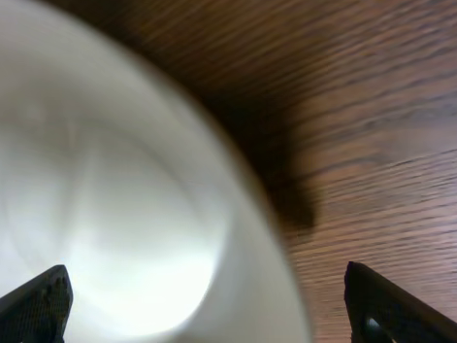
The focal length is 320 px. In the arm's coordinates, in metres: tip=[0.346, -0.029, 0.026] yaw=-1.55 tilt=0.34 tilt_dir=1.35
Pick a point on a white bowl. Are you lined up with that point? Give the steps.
White bowl: at (66, 167)
Spot straight below the gripper: (228, 229)
Offset right in the image ≈ -0.071 m
Offset up in the image ≈ 0.018 m
Image right, in the arm's axes = (cos(yaw), sin(yaw)) = (cos(-1.55), sin(-1.55)) = (0.021, -1.000)
Image up, in the arm's axes = (-sin(yaw), cos(yaw)) = (1.000, 0.021)
Move = offset right × image right + offset up × image up = -0.071 × (0.021, -1.000) + 0.018 × (1.000, 0.021) = (0.017, 0.071) m
Goal = tip + move = (0.346, -0.029) + (0.017, 0.071) = (0.363, 0.042) m
Length of the move = √(0.017² + 0.071²) = 0.073 m
Lined up (within 0.02 m)? 0.073 ≥ 0.02, so no
